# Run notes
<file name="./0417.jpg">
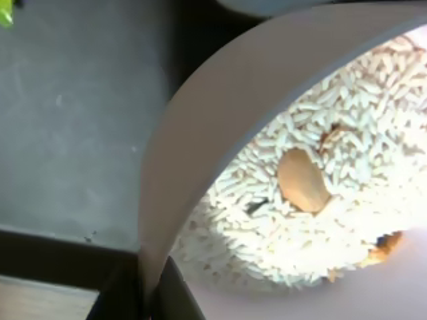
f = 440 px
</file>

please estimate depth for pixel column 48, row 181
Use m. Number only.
0.161
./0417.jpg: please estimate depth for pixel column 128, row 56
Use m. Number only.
0.143
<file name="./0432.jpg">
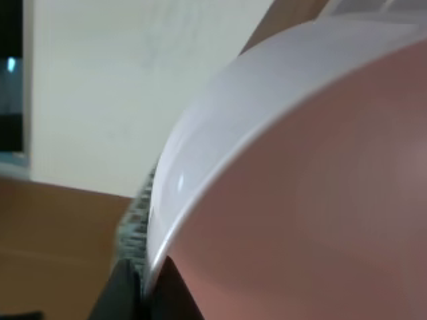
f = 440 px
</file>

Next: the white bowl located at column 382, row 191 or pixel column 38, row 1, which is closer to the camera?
white bowl located at column 382, row 191
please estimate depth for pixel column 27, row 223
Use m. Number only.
1.181
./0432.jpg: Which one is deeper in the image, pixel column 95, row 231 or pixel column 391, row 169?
pixel column 95, row 231
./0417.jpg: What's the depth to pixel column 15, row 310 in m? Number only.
0.198
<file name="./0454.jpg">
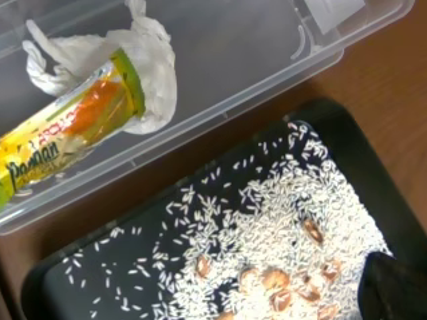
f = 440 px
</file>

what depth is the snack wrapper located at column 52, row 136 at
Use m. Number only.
0.293
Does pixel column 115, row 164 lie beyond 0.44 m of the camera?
No.
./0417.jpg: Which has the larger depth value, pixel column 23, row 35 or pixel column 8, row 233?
pixel column 8, row 233
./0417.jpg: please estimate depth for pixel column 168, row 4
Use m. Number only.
0.136
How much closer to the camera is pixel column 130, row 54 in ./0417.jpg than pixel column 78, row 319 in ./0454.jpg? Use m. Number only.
0.168
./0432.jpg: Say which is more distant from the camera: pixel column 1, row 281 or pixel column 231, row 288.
pixel column 1, row 281
